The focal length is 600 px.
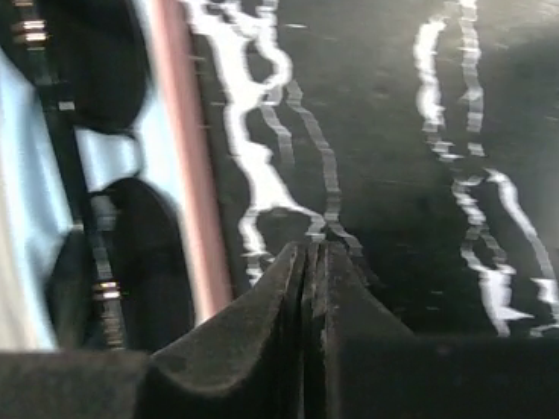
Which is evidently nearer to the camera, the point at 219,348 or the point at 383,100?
the point at 219,348

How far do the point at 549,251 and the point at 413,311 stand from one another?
0.130 ft

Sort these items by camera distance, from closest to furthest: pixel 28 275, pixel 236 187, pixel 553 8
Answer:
pixel 553 8, pixel 236 187, pixel 28 275

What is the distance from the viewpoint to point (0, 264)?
0.639ft

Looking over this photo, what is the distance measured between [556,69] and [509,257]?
1.90 inches

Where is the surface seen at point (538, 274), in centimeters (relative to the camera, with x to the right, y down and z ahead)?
(6.6, 1.7, 14.7)

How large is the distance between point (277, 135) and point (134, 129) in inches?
1.64

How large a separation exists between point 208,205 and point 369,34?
6.6cm

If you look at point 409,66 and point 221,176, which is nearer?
point 409,66

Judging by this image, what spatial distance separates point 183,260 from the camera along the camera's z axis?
177mm

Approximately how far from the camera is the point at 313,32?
6.11 inches

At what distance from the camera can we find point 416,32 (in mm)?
145

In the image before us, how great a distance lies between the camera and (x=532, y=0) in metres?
0.133

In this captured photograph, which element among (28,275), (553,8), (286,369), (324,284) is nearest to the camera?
(286,369)

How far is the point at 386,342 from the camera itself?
0.034 m

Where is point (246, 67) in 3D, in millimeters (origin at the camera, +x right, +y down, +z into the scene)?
(-9, -39, 164)

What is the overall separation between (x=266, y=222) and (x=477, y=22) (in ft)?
0.258

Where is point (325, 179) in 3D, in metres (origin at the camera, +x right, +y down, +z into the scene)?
(0.013, -0.008, 0.163)

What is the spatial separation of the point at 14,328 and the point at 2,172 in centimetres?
4.9

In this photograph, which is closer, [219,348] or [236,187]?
[219,348]

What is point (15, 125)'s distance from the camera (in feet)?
0.621

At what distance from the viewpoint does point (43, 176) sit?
191 mm

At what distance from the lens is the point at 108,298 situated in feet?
0.582
